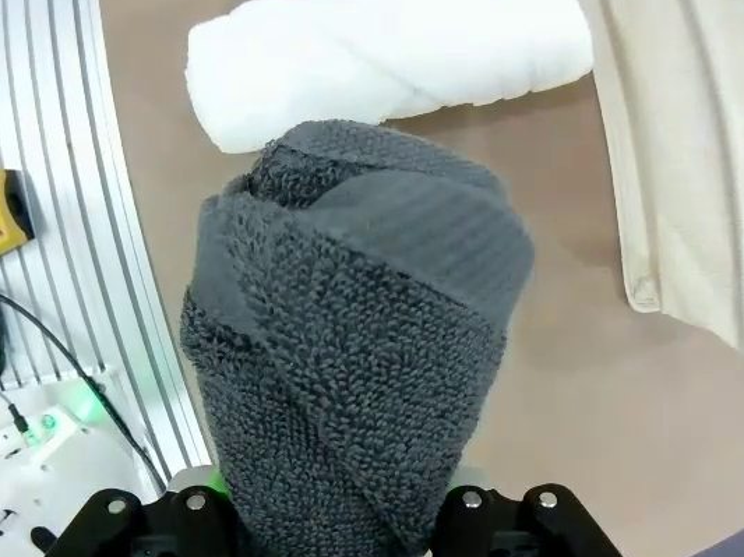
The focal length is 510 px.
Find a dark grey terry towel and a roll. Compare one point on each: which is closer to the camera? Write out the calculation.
Dark grey terry towel: pixel (366, 260), depth ≈ 8.0 cm
Roll: pixel (381, 48), depth ≈ 21.6 cm
Compare the depths: 8.0 < 21.6
Closer: dark grey terry towel
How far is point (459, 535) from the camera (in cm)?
9.5
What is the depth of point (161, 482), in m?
0.513
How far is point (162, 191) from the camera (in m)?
0.307
